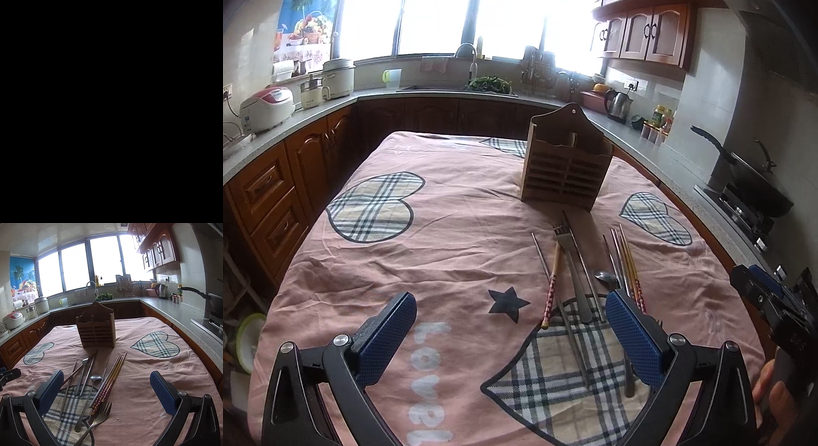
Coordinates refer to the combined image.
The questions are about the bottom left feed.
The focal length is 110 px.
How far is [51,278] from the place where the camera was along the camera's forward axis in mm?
1934

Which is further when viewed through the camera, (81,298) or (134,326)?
(81,298)

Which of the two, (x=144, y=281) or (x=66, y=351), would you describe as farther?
(x=144, y=281)

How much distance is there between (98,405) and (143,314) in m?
1.277

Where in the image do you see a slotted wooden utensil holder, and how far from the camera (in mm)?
[96,329], 408 mm

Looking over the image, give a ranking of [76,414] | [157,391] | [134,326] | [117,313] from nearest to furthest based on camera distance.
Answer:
[157,391]
[76,414]
[134,326]
[117,313]

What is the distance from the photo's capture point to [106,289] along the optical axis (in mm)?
1862

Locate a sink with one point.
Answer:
(81, 303)

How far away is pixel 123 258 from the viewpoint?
176.9 centimetres

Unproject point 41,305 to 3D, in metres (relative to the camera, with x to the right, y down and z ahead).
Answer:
(-1.200, -0.524, 1.499)

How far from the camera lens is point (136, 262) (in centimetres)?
179.3

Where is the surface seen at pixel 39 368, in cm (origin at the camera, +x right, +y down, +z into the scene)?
(-28.0, 12.8, 32.7)

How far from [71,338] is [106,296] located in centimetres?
124.3

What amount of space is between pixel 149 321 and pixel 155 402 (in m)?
0.543

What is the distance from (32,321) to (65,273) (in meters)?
1.418

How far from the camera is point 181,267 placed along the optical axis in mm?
676

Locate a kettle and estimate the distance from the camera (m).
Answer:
(161, 291), 1.332 m

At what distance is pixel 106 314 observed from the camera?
17.18 inches

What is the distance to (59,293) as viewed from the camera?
2039mm

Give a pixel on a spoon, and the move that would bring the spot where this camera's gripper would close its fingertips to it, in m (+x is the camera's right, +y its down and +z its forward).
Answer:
(95, 378), offset (-0.039, 0.080, 0.153)

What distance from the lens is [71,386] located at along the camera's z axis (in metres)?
0.259
